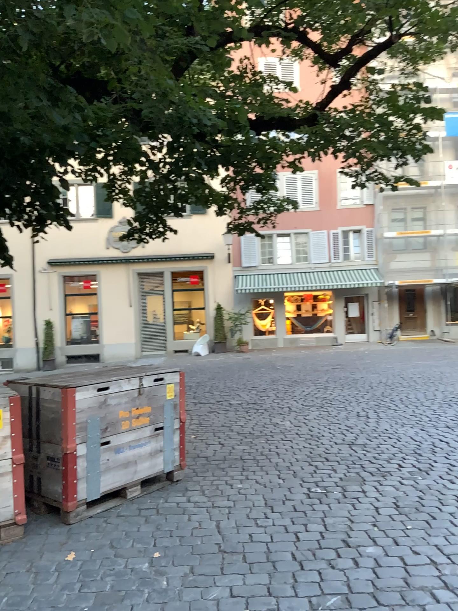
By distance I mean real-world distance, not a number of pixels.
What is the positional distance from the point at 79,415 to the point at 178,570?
131 cm

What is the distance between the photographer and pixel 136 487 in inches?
161

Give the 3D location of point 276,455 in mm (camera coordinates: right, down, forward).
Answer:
(472, 1521, 4938)

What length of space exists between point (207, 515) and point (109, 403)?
1.08m

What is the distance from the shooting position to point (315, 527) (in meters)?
3.34

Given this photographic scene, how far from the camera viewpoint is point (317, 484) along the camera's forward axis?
13.6 feet

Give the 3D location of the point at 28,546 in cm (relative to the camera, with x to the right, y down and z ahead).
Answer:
(-124, 154, 317)

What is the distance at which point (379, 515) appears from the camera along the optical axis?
11.5ft

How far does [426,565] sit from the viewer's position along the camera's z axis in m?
2.84

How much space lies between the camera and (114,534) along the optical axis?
10.8 ft

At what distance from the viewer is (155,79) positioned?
4.49 meters

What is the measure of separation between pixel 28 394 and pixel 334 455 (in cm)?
286

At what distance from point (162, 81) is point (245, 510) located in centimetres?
362

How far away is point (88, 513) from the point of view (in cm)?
363

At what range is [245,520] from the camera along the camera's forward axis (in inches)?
137

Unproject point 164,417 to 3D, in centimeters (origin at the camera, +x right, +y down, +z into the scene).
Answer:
(-54, 100, 430)
